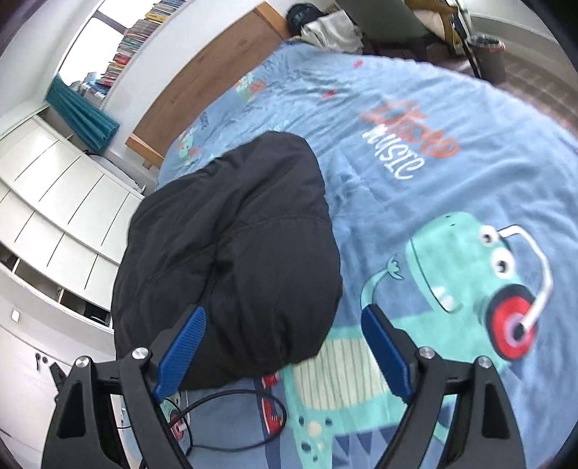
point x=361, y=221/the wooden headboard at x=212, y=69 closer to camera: point x=361, y=221
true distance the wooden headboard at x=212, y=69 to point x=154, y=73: 47.0cm
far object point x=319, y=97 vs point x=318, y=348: point x=319, y=97
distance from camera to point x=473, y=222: 17.1cm
